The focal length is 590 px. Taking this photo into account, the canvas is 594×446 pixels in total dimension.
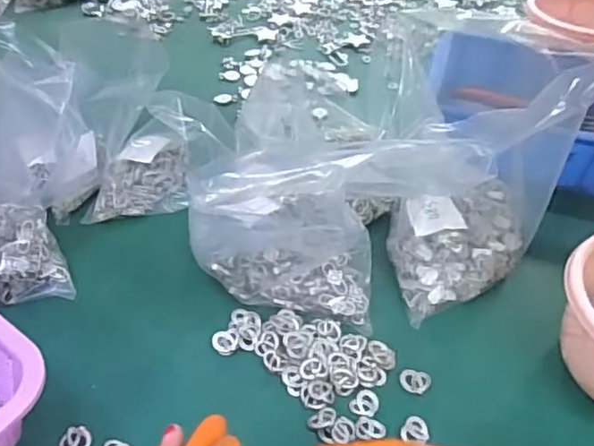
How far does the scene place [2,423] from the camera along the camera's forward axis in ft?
1.050

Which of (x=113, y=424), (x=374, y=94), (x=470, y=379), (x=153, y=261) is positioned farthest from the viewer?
(x=374, y=94)

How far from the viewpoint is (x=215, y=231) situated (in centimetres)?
50.5

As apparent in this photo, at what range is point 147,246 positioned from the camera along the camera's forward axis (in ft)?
1.776

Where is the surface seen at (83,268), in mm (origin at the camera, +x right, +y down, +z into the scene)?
(-195, 41, 516)

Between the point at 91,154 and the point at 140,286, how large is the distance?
0.514 ft

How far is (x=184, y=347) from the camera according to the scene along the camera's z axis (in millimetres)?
467

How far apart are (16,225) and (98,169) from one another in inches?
4.43

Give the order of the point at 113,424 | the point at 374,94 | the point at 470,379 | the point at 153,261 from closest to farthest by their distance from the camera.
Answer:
the point at 113,424, the point at 470,379, the point at 153,261, the point at 374,94

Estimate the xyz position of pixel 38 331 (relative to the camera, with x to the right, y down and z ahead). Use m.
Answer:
(-0.211, 0.089, 0.454)

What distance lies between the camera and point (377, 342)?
1.566 feet

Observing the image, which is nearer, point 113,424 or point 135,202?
point 113,424

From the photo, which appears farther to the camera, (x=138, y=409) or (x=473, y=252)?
(x=473, y=252)

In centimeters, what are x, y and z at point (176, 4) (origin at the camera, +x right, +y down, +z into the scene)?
(-18.4, -32.5, 89.1)

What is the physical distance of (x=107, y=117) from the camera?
57.6 cm

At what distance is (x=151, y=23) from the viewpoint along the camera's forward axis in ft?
2.748

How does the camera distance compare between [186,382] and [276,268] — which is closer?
[186,382]

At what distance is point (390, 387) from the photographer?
459 millimetres

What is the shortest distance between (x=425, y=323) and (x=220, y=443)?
0.849ft

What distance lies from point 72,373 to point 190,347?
9.5cm

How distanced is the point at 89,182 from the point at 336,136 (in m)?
0.247

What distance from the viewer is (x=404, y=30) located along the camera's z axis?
0.871 m

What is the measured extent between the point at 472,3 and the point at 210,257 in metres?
0.662
